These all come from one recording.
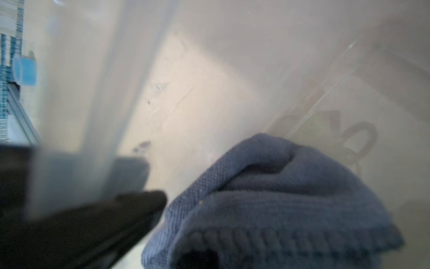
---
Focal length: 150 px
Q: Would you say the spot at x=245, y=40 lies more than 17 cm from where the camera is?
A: No
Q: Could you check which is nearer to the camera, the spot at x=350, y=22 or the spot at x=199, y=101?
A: The spot at x=350, y=22
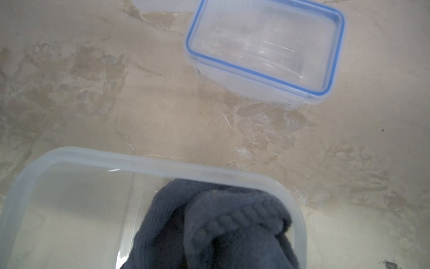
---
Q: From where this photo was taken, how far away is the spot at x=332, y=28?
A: 14.5 cm
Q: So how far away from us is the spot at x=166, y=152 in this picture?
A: 18.2 cm
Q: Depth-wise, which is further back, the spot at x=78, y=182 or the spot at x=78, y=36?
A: The spot at x=78, y=36
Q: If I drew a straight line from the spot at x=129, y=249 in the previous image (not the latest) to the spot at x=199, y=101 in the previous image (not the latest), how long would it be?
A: 10.4 cm
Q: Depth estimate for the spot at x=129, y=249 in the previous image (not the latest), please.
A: 8.0 cm
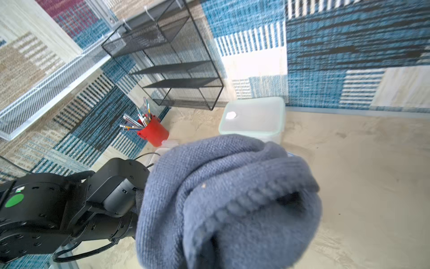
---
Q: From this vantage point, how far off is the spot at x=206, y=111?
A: 72.0 cm
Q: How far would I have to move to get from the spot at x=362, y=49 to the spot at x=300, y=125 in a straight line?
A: 21.5 cm
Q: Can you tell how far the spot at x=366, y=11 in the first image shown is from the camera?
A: 8.3 cm
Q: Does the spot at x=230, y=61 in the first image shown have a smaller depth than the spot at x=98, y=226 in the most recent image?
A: Yes
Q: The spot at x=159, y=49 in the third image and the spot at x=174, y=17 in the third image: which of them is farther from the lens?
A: The spot at x=159, y=49 in the third image
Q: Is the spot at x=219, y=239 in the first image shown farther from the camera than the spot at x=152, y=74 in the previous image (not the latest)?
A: No
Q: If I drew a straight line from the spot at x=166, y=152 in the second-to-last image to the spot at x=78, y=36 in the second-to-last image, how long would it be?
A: 20.4 cm
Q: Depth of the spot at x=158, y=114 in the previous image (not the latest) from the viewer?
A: 19.1 cm
